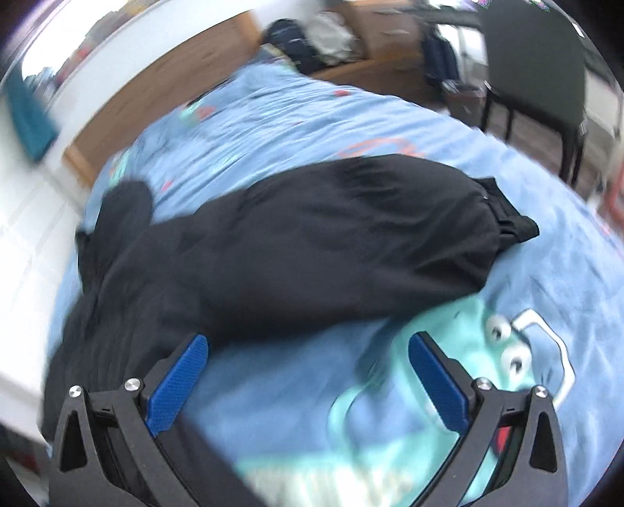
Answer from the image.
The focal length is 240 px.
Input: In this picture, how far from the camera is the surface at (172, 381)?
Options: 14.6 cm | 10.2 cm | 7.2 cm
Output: 7.2 cm
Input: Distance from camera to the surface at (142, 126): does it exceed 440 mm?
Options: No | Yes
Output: Yes
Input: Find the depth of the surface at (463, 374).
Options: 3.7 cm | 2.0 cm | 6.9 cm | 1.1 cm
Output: 6.9 cm
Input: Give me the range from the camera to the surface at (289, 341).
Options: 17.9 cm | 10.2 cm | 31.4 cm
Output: 17.9 cm
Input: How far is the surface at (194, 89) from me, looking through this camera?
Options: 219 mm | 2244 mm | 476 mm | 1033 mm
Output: 1033 mm
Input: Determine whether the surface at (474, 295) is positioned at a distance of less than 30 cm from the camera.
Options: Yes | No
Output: Yes
